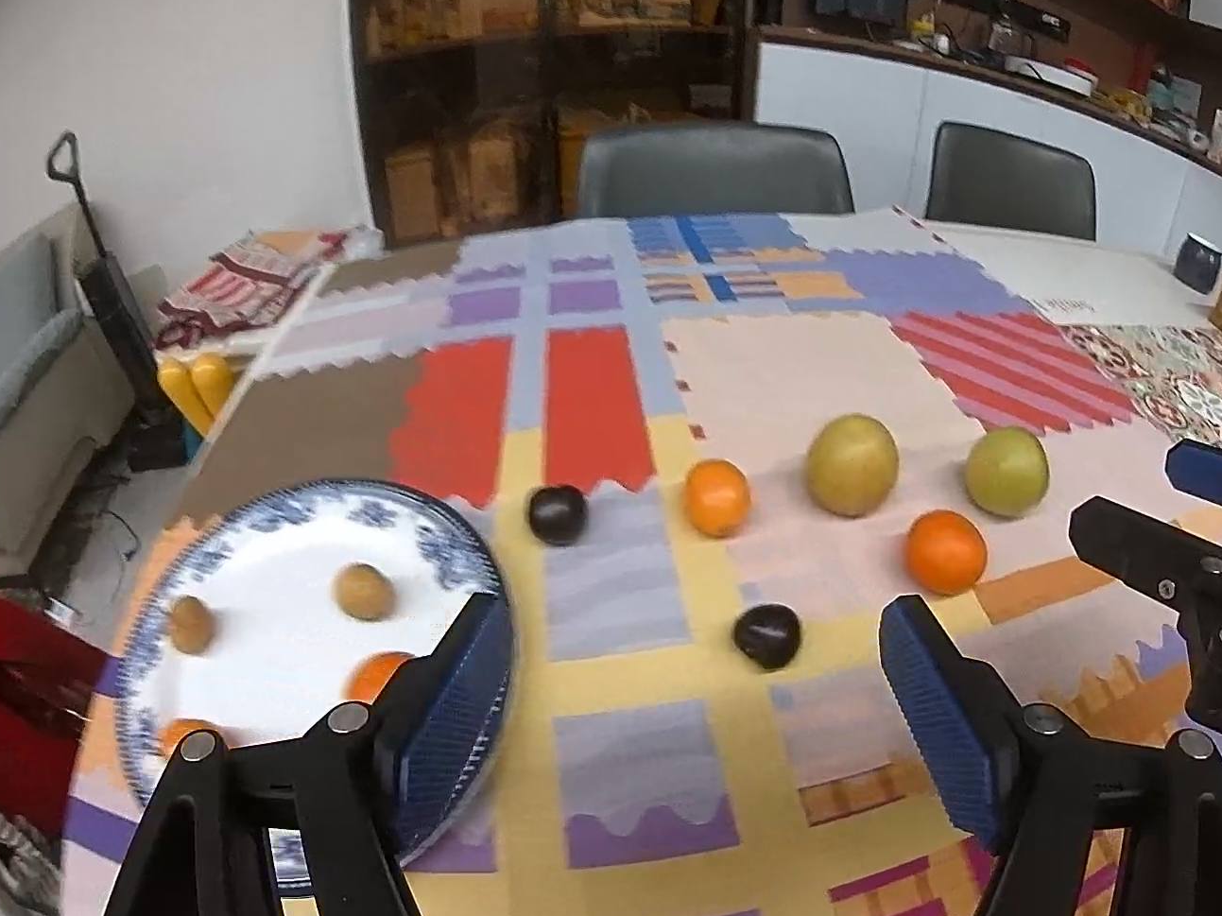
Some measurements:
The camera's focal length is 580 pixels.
1. Which way should the yellow-green fruit at (851,458) slide to reach the nearer side edge of the photo, left or right?
Right.
2. If a printed copy of the photo were rotated by 180 degrees once, where would the blue-and-white plate at (279,663) be, right or left?
Right.
3. In a 1x2 grid whose cells are indexed by decreasing x, which cell contains the yellow-green fruit at (851,458), column 0 or column 1?
Column 0.
